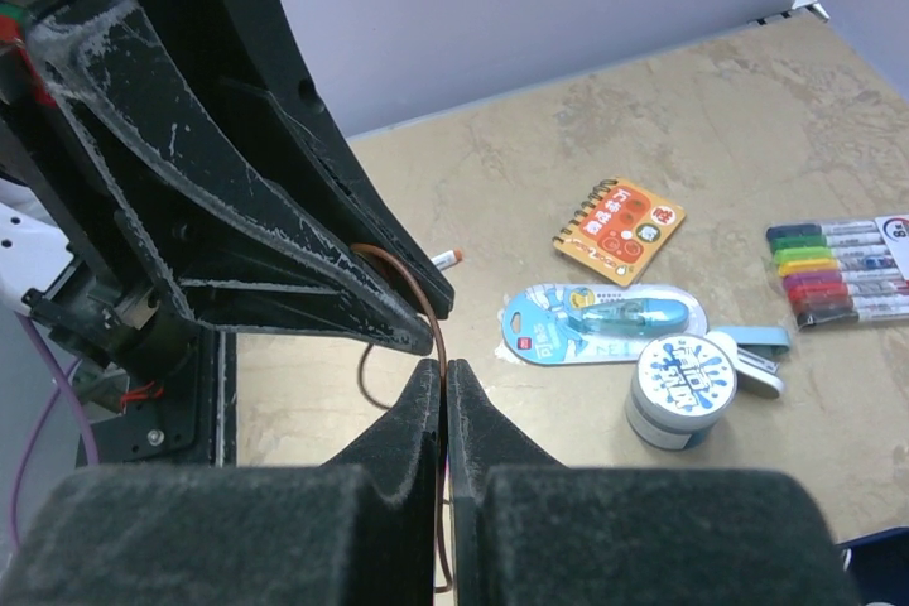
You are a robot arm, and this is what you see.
The breadth of the orange notebook at <626, 220> is about 8.4 cm.
The depth of the marker pack at <879, 268> is 44.1 cm.
